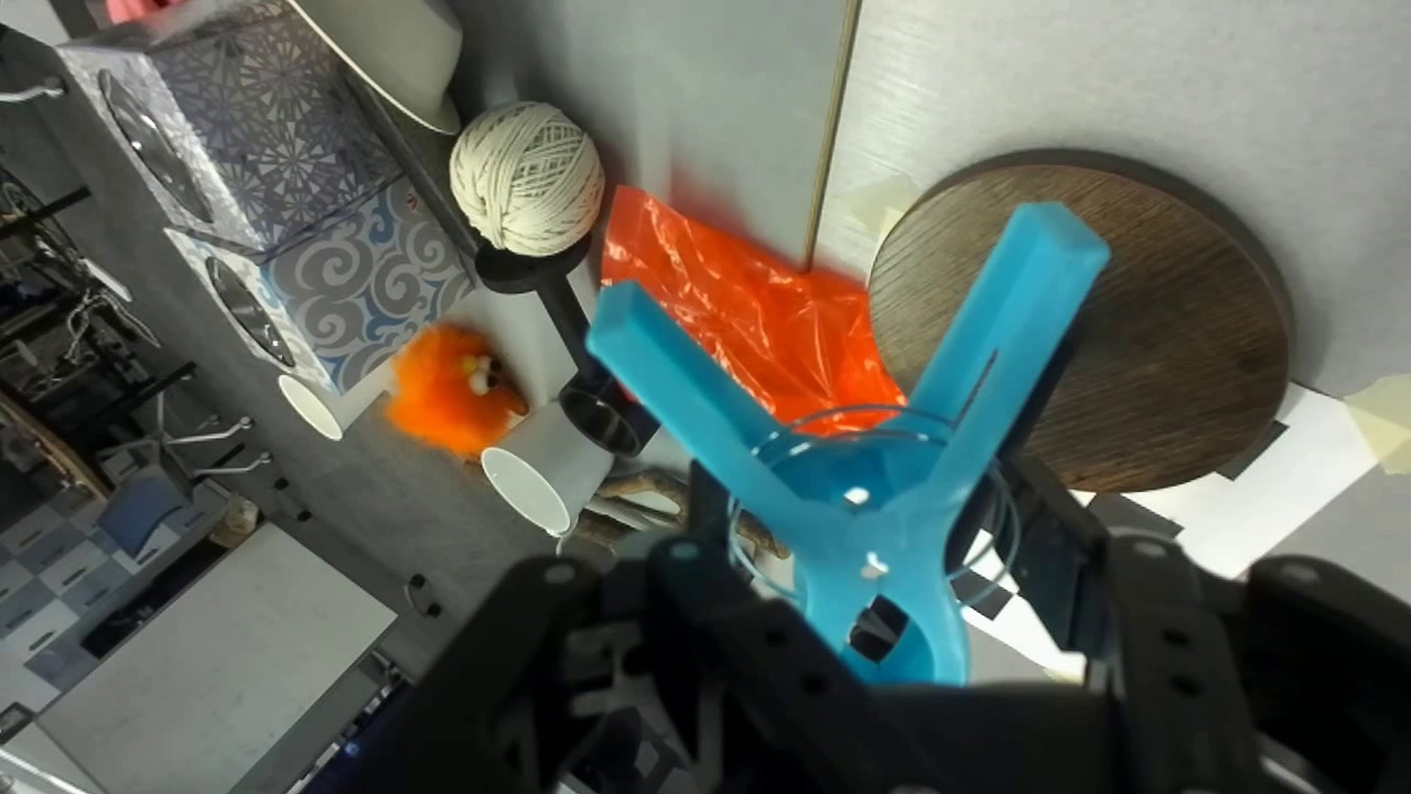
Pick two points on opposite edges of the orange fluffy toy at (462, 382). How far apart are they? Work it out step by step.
True span ≈ 9.5 cm
Edge pixels: (409, 433), (492, 354)
Apparent span = √((492 - 409)² + (433 - 354)²) = 115 px
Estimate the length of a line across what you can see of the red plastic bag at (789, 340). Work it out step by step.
True span ≈ 16.8 cm
Edge pixels: (603, 260), (895, 385)
Apparent span = √((895 - 603)² + (385 - 260)²) = 318 px
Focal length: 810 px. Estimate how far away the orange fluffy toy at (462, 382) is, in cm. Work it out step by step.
Depth = focal length × true span / apparent span = 810 × 9.5 / 115 = 66.9 cm
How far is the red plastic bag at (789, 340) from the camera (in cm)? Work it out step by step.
Depth = focal length × true span / apparent span = 810 × 16.8 / 318 = 42.8 cm
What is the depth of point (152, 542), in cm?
516.6
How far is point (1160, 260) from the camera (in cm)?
29.2
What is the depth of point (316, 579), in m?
5.139
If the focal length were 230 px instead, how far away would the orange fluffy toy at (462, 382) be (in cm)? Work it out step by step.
Depth = focal length × true span / apparent span = 230 × 9.5 / 115 = 19.0 cm
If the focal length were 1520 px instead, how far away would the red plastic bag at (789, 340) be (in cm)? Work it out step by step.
Depth = focal length × true span / apparent span = 1520 × 16.8 / 318 = 80.3 cm
